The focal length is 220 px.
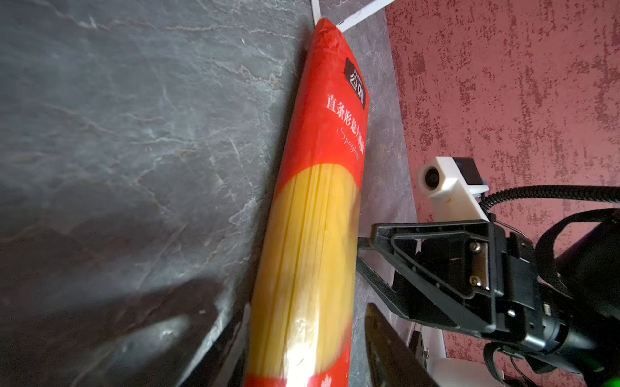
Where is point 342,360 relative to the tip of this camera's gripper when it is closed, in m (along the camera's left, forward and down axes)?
(-0.019, 0.018, 0.030)

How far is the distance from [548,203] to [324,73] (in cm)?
48.5

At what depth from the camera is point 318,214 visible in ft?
0.375

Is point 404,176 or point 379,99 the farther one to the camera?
point 404,176

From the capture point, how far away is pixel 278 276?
0.341 ft

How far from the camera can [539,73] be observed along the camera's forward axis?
0.351 metres

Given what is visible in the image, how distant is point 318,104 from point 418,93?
41.1 centimetres

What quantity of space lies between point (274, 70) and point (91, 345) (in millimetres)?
152

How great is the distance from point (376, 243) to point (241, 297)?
0.286 ft

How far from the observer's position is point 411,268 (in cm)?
13.8

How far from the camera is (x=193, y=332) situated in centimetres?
9.2

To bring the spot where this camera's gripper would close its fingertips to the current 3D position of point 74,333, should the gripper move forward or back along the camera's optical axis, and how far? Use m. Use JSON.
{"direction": "back", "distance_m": 0.029}

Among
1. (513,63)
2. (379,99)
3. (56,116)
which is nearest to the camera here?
(56,116)

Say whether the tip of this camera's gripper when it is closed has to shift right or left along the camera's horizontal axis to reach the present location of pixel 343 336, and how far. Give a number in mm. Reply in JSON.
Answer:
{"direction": "right", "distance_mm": 20}

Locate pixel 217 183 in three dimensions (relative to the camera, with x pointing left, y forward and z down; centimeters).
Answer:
(4.4, 10.7, -0.4)

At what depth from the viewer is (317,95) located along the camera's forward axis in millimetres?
139

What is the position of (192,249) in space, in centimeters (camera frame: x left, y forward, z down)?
(5.0, 9.4, 2.3)

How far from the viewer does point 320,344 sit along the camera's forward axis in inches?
4.05

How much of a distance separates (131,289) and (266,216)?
2.66 inches

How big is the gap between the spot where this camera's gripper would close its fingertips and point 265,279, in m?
0.026

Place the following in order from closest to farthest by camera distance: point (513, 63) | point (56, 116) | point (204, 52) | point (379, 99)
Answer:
point (56, 116), point (204, 52), point (379, 99), point (513, 63)

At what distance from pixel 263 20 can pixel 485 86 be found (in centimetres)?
43.5

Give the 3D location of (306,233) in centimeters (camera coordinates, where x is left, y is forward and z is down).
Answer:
(0.1, 10.9, 1.9)

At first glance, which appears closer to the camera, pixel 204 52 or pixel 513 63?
pixel 204 52

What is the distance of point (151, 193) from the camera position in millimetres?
84

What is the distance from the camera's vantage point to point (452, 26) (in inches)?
15.62

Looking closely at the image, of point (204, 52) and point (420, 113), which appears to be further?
point (420, 113)
